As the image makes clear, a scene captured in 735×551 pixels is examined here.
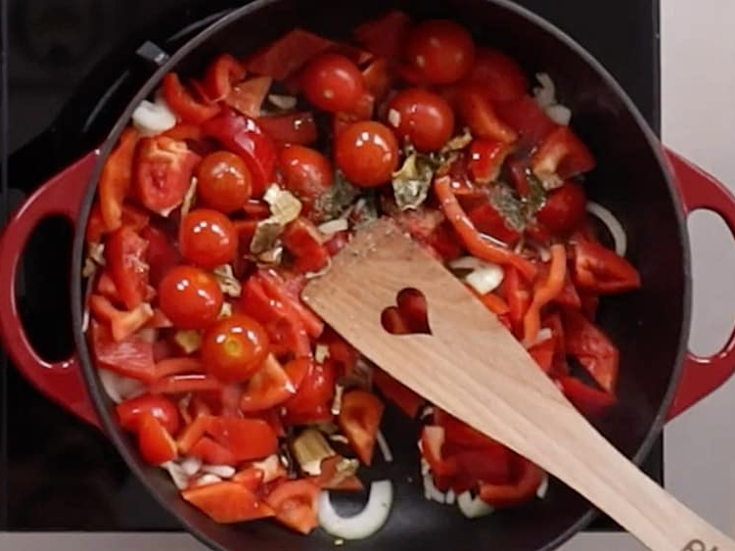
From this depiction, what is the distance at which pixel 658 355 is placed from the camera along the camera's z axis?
929 mm

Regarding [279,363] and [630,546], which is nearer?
[279,363]

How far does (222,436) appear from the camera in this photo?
0.93m

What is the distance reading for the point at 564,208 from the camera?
97cm

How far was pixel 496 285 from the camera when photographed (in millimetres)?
952

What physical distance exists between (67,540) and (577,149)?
499 millimetres

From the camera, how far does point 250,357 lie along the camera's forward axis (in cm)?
91

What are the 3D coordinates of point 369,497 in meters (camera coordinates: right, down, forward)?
(0.00, 0.16, 0.99)

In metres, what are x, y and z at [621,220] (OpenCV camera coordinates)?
(0.18, -0.04, 0.97)

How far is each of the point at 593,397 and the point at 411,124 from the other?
23cm

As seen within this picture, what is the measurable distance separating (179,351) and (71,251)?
11 centimetres

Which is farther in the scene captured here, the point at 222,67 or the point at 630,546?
the point at 630,546

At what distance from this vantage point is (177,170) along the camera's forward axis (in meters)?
0.92

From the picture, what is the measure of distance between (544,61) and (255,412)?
1.03 ft

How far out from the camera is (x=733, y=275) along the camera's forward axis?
1072mm

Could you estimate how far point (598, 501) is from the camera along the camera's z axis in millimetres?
873

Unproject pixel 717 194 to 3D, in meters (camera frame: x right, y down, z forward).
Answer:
(0.23, -0.05, 0.90)

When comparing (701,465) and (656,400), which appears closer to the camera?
(656,400)

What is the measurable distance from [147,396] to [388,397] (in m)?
0.17

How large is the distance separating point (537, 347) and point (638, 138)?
0.16 m

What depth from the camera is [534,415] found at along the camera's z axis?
89 centimetres
